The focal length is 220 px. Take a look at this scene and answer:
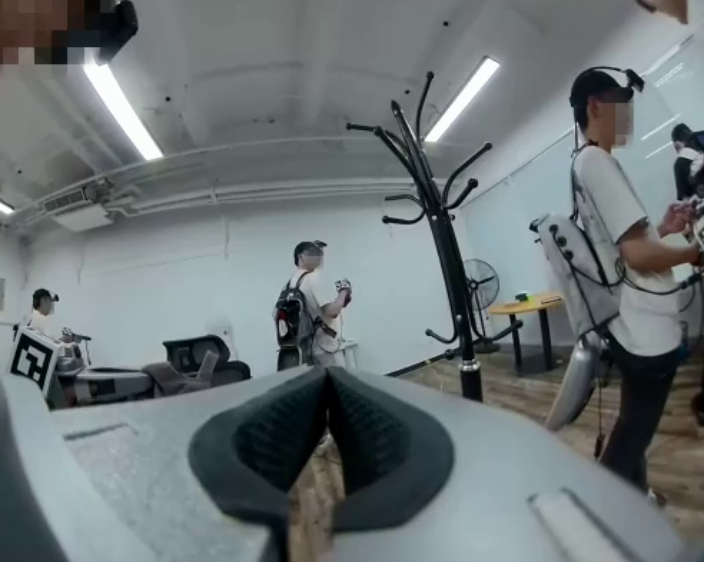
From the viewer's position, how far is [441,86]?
7.421 ft

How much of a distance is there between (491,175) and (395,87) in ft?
6.36

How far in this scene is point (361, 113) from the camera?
2.68m

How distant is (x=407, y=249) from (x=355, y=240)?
882 mm

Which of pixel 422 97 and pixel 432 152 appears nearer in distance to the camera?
pixel 422 97

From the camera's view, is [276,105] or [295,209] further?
[295,209]

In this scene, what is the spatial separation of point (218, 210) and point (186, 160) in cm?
85.3

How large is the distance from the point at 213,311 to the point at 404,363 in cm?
283.7

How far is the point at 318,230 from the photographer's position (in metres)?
3.08

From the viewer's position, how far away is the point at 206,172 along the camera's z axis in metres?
2.43

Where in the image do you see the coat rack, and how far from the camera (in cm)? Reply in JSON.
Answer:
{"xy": [442, 232], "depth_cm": 50.7}

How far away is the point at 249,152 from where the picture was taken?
8.110ft

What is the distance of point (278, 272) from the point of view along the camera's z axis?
9.382ft

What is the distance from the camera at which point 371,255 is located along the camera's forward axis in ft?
10.76

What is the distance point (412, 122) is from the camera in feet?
9.79

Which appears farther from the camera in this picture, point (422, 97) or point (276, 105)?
point (276, 105)

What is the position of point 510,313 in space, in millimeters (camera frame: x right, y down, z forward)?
(1700, 383, 2085)

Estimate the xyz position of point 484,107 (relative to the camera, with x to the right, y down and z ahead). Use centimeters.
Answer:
(200.0, -242.6, 231.1)
